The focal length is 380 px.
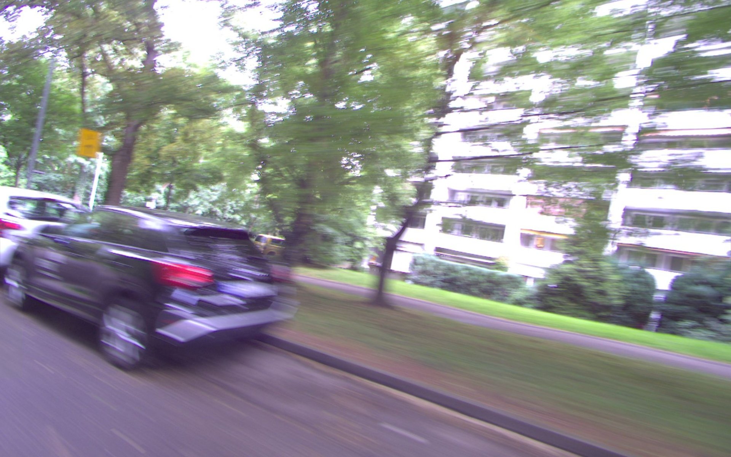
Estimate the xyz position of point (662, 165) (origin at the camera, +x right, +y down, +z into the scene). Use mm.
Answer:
(4189, -1003, 5333)

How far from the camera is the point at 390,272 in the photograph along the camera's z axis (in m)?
9.13

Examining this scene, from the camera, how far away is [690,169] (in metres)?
7.18

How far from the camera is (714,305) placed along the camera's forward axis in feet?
54.7

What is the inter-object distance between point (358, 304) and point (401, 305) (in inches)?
98.0

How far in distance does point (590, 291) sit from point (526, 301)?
10.6 feet

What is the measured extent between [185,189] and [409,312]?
22.4m

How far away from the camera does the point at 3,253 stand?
5.70 m

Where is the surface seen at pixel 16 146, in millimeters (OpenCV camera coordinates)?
(-16375, -4137, 17554)

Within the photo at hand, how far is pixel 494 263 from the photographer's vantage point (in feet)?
93.1

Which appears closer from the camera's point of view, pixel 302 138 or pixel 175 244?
pixel 175 244

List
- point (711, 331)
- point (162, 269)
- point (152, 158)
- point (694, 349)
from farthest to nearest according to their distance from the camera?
point (152, 158)
point (711, 331)
point (694, 349)
point (162, 269)

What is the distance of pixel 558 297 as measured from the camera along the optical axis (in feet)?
60.0

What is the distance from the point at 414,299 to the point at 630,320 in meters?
12.3

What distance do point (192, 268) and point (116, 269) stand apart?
794 mm

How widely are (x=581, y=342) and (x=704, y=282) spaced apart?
13.4 meters

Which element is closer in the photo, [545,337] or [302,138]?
[302,138]

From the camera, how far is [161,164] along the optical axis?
24031 mm

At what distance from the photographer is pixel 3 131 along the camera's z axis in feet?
52.9

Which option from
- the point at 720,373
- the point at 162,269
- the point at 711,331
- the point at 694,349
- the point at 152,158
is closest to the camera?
the point at 162,269

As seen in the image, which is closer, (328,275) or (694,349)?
(694,349)

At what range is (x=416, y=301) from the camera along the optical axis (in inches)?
496

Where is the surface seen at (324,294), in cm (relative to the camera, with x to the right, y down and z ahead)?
(-112, 144, 999)
